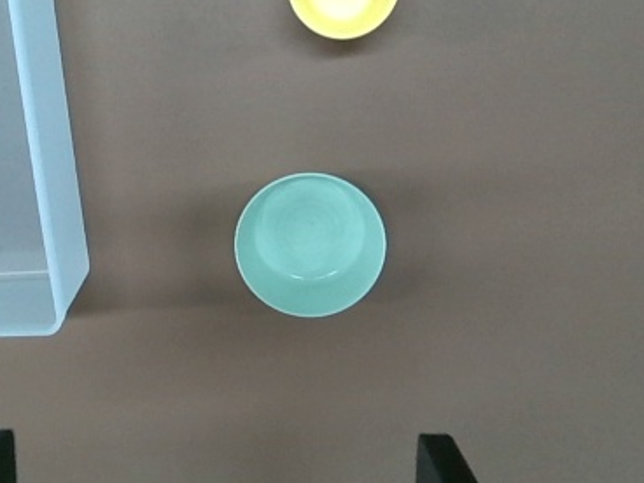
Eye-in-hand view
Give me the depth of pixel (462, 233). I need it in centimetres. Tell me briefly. Close to 59.0 centimetres.
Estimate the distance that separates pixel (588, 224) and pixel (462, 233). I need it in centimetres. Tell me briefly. Around 10.6 centimetres, point to point.
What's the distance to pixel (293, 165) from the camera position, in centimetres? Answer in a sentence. I'd say 56.6 centimetres.
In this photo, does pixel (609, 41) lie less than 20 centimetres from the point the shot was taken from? no
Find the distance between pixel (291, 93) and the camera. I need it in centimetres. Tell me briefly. Close to 54.8 centimetres.
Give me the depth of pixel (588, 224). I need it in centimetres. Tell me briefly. Somewhere near 59.2 centimetres.
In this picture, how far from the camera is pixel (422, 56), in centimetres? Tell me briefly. Roughly 54.4 centimetres from the viewpoint.
